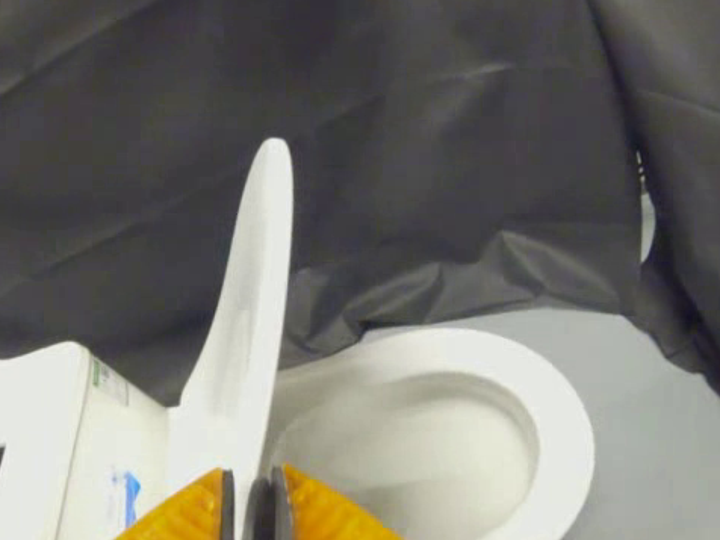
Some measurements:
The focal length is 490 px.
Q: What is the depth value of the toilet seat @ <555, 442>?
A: Roughly 45.7 centimetres.
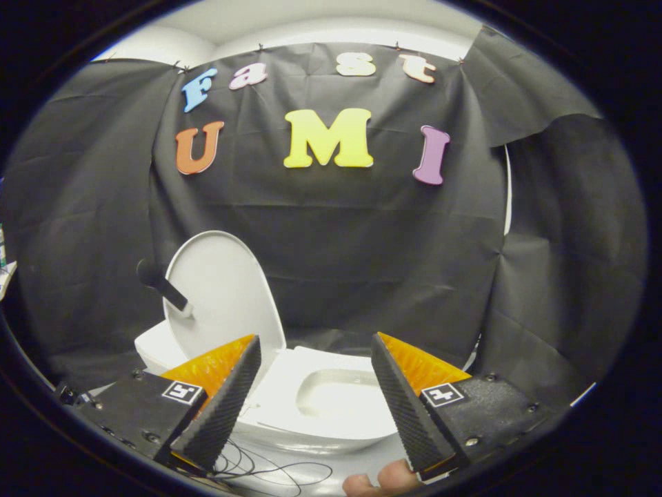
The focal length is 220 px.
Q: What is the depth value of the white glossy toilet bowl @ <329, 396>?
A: Roughly 48.5 centimetres.
